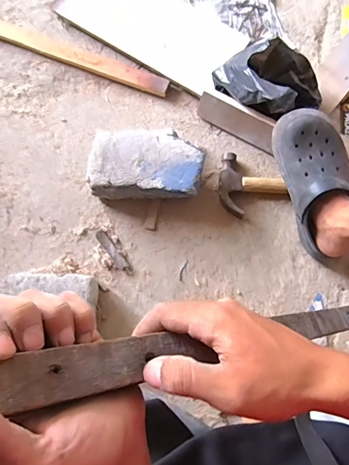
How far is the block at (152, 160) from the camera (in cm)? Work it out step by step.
Edge pixels: (87, 161), (204, 161)
Physical span ≈ 22.2 cm
Apparent span = 204 − 87 = 117 px
Focal length ≈ 400 px
Distance from the camera = focal length × physical span ÷ apparent span = 400 × 22.2 ÷ 117 = 75.9 cm
